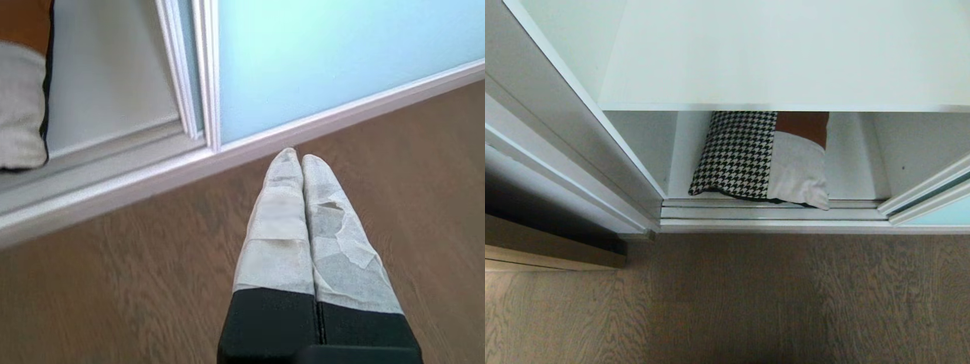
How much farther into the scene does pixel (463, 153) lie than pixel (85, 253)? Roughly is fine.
~151 mm

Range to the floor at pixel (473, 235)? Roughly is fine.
~765 mm

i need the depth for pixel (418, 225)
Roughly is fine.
~763 mm

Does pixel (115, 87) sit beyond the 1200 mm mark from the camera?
Nope

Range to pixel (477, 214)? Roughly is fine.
~781 mm

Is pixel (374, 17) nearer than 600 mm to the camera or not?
Yep

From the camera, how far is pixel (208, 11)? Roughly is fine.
~363 mm

